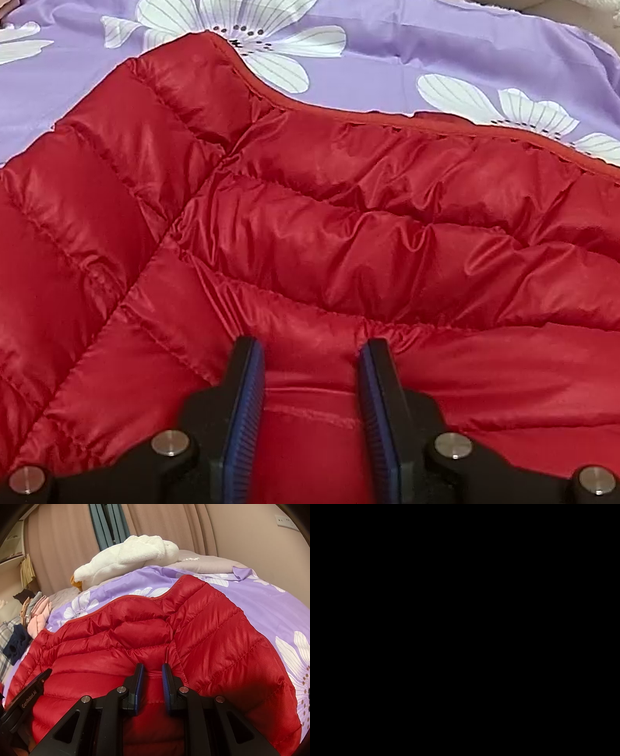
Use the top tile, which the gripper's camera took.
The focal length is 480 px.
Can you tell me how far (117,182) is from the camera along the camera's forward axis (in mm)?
121

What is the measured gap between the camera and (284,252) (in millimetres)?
127

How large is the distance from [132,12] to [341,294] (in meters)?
0.424

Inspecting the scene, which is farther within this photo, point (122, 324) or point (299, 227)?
point (299, 227)

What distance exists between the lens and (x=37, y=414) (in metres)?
0.081

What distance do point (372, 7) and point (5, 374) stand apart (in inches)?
16.62

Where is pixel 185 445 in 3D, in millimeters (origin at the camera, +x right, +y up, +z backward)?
(-20, -32, -72)

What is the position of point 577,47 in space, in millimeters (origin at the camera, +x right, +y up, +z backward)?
(261, 198, -387)

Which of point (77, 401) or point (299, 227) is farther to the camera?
point (299, 227)

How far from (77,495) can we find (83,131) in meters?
0.097

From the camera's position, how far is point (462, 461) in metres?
0.070

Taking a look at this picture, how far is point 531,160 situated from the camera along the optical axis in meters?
0.131

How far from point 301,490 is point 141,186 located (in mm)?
88

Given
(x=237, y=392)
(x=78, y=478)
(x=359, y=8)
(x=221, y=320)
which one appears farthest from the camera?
(x=359, y=8)

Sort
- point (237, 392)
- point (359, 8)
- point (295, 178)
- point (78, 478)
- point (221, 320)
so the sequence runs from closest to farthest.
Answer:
point (78, 478) < point (237, 392) < point (221, 320) < point (295, 178) < point (359, 8)

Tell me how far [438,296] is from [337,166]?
4.8cm

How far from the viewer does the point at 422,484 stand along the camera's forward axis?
0.225 ft

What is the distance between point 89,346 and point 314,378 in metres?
0.052

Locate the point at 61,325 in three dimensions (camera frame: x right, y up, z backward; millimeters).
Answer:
(-53, -16, -92)

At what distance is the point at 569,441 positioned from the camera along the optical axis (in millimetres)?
89

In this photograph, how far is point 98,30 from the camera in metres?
0.371

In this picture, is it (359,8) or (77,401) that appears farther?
(359,8)

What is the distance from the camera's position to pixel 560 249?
4.69 inches
